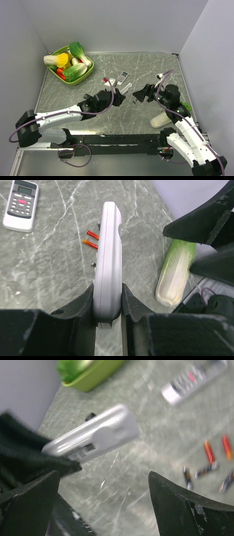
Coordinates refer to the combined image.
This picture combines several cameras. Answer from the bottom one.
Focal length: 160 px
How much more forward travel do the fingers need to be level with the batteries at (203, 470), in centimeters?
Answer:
9.0 cm or so.
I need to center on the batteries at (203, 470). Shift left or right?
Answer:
right
